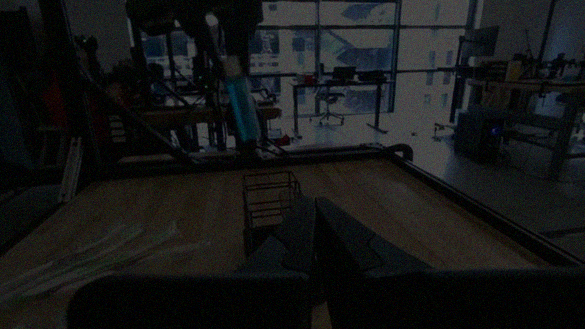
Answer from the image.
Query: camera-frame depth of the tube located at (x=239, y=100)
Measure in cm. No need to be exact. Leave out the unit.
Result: 29
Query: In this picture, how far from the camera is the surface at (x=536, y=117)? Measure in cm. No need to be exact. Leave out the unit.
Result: 276
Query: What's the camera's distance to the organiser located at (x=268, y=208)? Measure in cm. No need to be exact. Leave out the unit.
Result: 54
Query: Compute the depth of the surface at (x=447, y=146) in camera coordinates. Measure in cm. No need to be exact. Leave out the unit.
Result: 355
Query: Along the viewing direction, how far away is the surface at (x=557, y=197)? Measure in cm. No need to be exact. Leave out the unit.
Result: 233
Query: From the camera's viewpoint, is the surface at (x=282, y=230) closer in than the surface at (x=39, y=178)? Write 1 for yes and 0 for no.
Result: 1
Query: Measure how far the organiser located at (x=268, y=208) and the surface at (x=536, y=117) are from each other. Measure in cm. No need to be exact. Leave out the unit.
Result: 327
